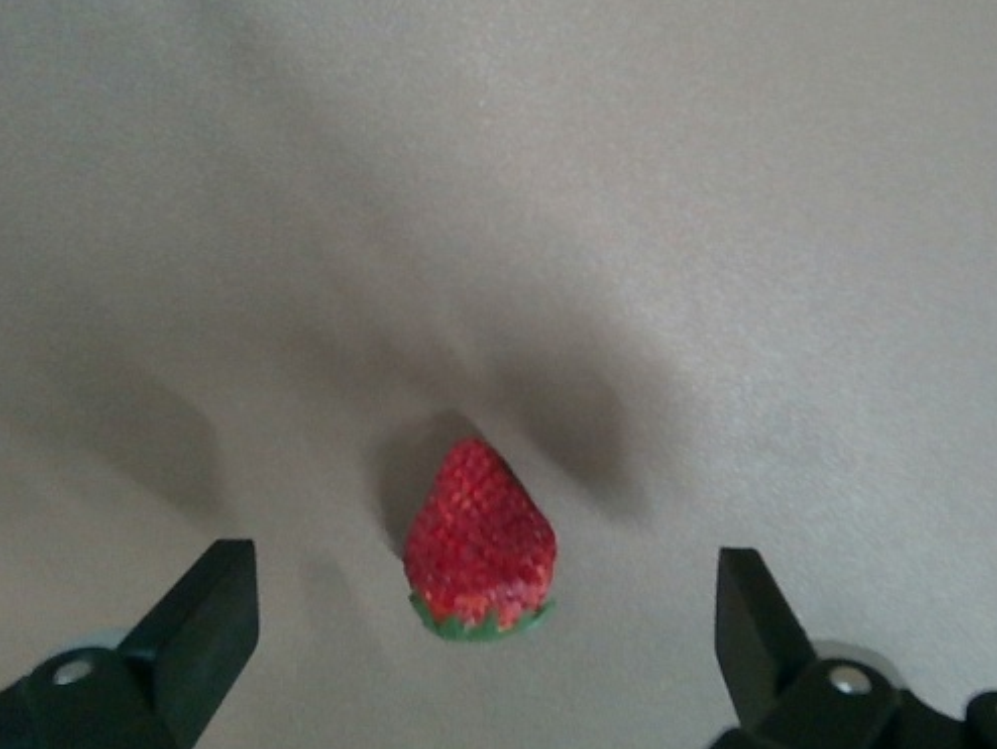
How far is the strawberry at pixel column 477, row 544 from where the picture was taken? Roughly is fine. 15 centimetres
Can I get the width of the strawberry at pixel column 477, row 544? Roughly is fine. 3 centimetres
